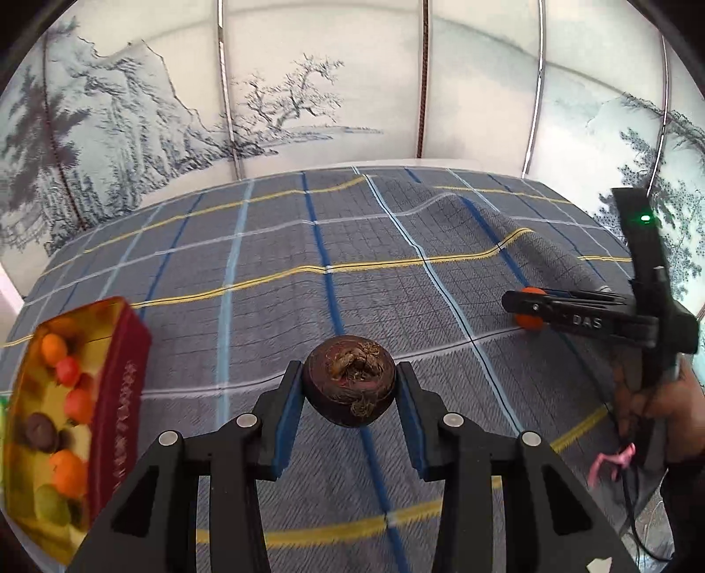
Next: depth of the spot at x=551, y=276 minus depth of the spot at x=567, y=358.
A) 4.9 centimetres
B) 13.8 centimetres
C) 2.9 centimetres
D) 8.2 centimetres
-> A
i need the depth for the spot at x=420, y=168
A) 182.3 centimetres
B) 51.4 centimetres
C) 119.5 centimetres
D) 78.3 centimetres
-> B
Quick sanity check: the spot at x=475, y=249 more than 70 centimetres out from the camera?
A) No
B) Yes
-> A
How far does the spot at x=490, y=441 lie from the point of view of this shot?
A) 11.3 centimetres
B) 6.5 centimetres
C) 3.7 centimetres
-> B
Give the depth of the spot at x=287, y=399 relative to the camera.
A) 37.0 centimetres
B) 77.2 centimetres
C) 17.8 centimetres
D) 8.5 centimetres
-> D
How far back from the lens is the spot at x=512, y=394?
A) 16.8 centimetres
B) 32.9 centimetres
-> A
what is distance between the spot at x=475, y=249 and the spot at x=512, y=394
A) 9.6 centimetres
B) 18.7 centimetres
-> B
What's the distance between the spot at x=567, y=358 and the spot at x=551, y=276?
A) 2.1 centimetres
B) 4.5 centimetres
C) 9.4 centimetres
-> C
